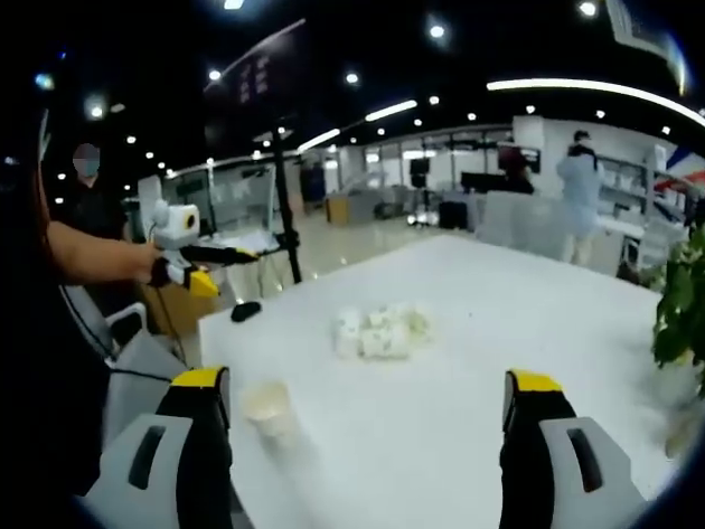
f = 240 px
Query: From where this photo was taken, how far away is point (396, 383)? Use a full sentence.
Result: Point (396, 383) appears at a camera distance of 35.9 cm.
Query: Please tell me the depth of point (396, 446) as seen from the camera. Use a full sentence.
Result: Seen from the camera, point (396, 446) lies at a depth of 24.4 cm.
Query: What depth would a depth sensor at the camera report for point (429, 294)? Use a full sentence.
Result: From where the picture was taken, point (429, 294) is about 63.5 cm away.
